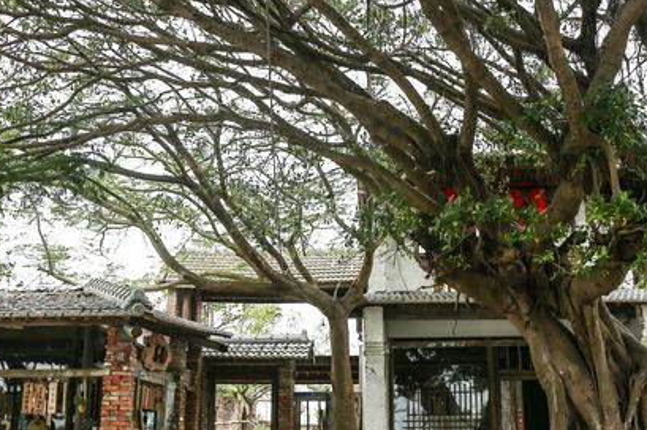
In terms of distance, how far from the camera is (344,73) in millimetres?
7647

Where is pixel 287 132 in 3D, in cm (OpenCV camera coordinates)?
(-34, -78, 740)

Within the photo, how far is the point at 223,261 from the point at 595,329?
15120 mm

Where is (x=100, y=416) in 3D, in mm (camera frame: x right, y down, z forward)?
(-3454, 3130, 12376)

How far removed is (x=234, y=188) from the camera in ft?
41.0

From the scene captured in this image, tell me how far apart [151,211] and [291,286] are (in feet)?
9.42

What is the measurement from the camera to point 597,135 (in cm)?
582

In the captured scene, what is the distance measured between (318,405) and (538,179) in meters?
10.5

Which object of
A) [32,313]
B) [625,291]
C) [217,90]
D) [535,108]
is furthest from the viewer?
[625,291]

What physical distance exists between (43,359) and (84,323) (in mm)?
3846

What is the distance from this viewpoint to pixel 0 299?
13.0 meters

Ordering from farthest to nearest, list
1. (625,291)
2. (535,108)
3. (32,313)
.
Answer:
1. (625,291)
2. (32,313)
3. (535,108)

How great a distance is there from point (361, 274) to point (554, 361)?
6.72 meters

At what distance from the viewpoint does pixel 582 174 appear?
20.4ft

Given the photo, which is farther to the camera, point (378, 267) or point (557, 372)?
point (378, 267)

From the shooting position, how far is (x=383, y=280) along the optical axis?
15.3 m

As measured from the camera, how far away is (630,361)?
7097 mm

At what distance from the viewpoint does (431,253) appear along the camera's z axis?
7363 millimetres

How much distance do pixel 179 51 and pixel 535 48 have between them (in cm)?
347

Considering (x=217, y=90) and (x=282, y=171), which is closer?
(x=217, y=90)

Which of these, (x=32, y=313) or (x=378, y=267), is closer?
(x=32, y=313)

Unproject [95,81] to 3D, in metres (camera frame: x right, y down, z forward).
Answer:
(-2.53, -1.49, 8.86)

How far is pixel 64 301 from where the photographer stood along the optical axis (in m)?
12.4
